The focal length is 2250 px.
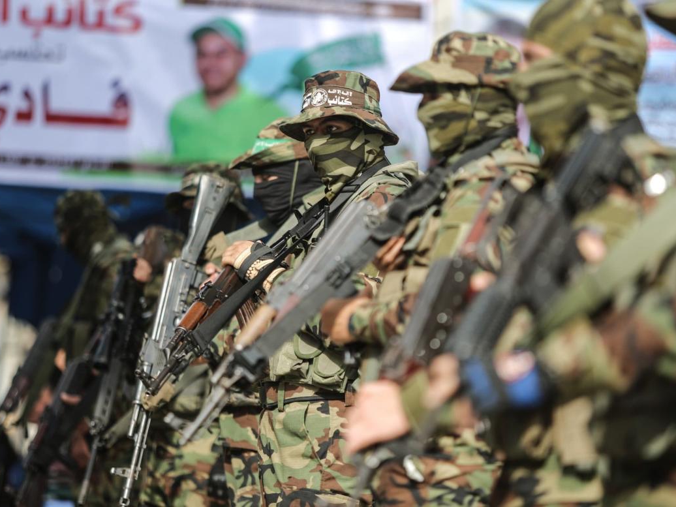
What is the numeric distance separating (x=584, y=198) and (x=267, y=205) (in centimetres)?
635

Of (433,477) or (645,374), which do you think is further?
(433,477)

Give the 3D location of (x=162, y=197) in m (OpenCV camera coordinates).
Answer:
(-1.49, -0.48, 19.18)

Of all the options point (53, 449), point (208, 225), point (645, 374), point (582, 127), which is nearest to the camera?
point (645, 374)

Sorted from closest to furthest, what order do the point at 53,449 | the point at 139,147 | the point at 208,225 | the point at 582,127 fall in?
the point at 582,127 → the point at 208,225 → the point at 53,449 → the point at 139,147

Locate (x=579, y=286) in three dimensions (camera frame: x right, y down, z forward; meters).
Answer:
(0.51, 0.07, 4.71)

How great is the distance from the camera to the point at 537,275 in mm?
4979

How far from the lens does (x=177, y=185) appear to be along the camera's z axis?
17769mm

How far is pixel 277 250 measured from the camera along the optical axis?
9.59 meters

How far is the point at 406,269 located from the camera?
694cm

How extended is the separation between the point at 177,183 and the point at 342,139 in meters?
8.69

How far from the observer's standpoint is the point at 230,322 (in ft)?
35.7

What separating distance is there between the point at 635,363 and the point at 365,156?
4.80 meters

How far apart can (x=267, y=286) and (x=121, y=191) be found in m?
9.39

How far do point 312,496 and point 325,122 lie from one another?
5.02ft

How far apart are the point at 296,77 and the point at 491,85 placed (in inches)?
453

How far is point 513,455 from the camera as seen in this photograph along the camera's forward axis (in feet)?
18.8

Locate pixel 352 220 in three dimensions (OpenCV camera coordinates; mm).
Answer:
(47, -106, 7211)

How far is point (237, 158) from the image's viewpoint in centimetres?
1212

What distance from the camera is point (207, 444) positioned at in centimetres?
1278

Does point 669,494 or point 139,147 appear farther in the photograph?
point 139,147

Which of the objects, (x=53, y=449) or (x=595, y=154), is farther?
(x=53, y=449)

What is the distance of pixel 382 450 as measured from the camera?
5601mm
